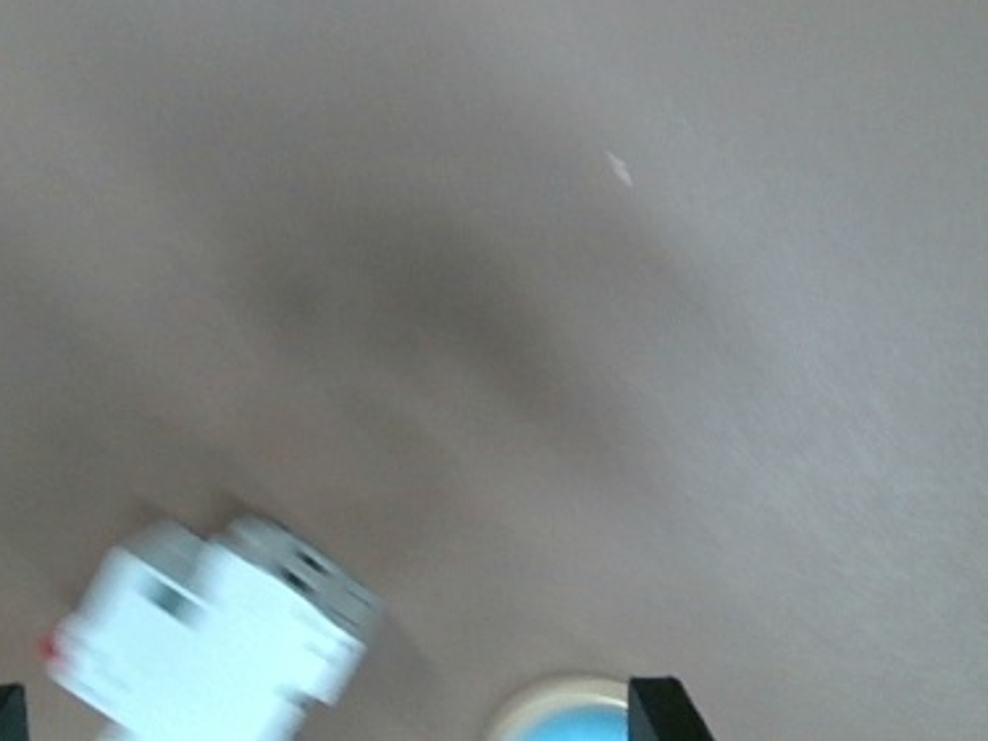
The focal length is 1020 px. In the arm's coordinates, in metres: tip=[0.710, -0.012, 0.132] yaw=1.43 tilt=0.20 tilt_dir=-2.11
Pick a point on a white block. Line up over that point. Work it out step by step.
White block: pixel (211, 679)
Where the gripper would land: (439, 513)
Gap right in the image ≈ -0.058 m
Gap up in the image ≈ -0.040 m
Image right, in the arm's axes = (cos(yaw), sin(yaw)) = (cos(1.43), sin(1.43)) = (0.140, 0.990)
Image up, in the arm's axes = (-sin(yaw), cos(yaw)) = (-0.990, 0.140)
Move = gap right · image right + gap up · image up = -0.058 · (0.140, 0.990) + (-0.040) · (-0.990, 0.140) = (0.031, -0.063) m
New position = tip + move = (0.710, -0.012) + (0.031, -0.063) = (0.741, -0.075) m
Length of the move = √(0.031² + (-0.063)²) = 0.070 m
Lined up before the move (within 0.02 m)? 0.070 ≥ 0.02, so no
